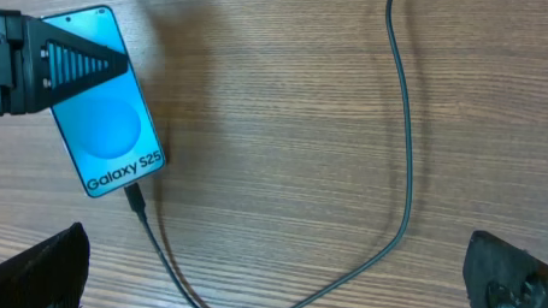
Q1. So is the phone left of the fingers, or right of them?
A1. left

Q2. find the forward offset of the phone from the fingertips along the gripper's axis
Answer in cm. Number only.
A2. 20.3

